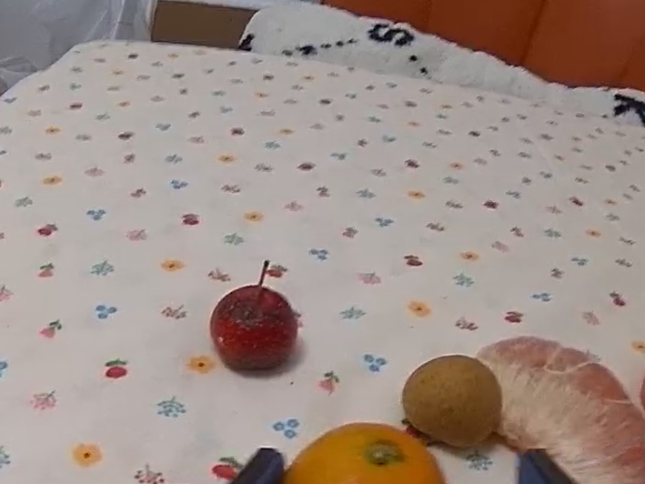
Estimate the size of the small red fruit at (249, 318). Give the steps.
True size ≈ 2.6 cm
Endpoints: (234, 290), (275, 367)
Size in pixels = √((275 - 234)² + (367 - 290)²) = 87 px
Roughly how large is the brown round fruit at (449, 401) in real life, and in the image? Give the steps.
True size ≈ 2.8 cm
Endpoints: (402, 401), (501, 401)
Size in pixels = 501 - 402 = 99 px
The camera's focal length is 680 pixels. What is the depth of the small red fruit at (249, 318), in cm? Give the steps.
Distance from the camera = focal length · true size / size in pixels = 680 · 2.6 / 87 = 20.3 cm
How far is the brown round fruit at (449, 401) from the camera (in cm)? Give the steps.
Distance from the camera = focal length · true size / size in pixels = 680 · 2.8 / 99 = 19.2 cm
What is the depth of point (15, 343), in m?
0.18
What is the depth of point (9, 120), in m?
0.29
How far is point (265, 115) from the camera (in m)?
0.35
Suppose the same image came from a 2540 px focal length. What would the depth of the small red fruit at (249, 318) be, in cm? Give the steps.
Distance from the camera = focal length · true size / size in pixels = 2540 · 2.6 / 87 = 75.9 cm
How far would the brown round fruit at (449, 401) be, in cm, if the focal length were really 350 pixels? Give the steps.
Distance from the camera = focal length · true size / size in pixels = 350 · 2.8 / 99 = 9.9 cm
